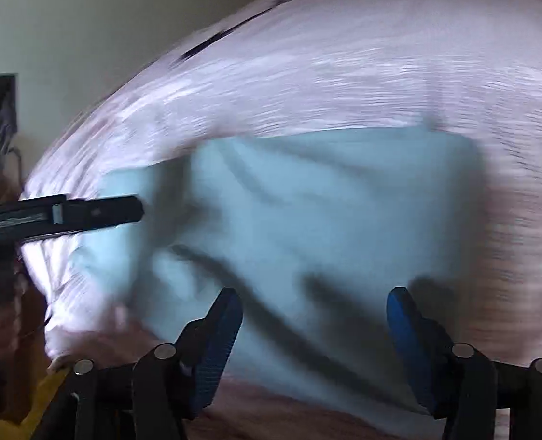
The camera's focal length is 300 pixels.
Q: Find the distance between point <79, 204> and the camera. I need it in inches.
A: 7.9 in
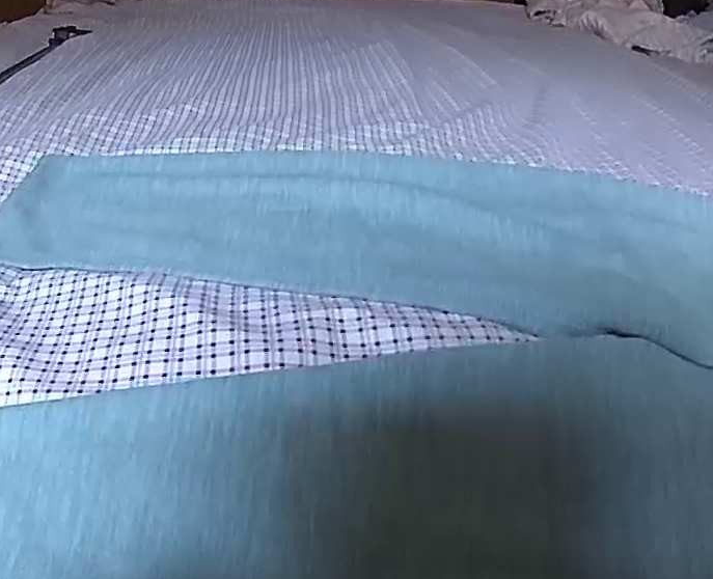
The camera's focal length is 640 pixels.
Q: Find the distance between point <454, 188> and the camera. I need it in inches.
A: 15.5 in
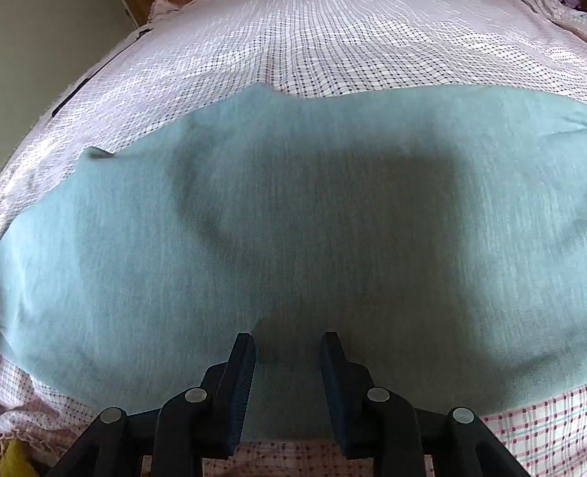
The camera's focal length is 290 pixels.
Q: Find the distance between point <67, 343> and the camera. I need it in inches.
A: 5.8 in
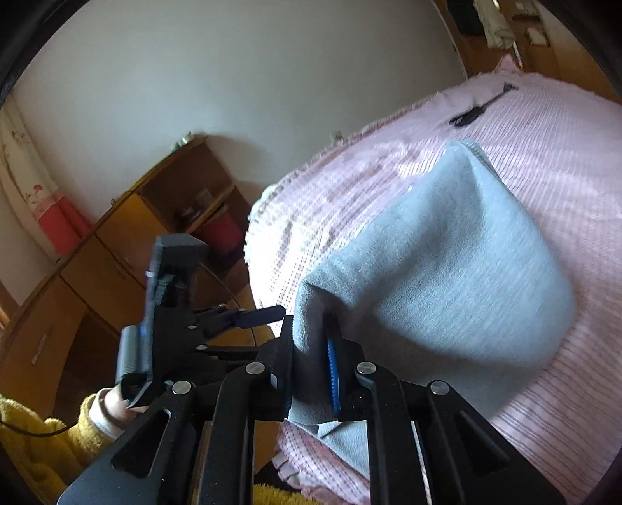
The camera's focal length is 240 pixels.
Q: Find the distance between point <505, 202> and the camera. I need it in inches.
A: 4.1 in
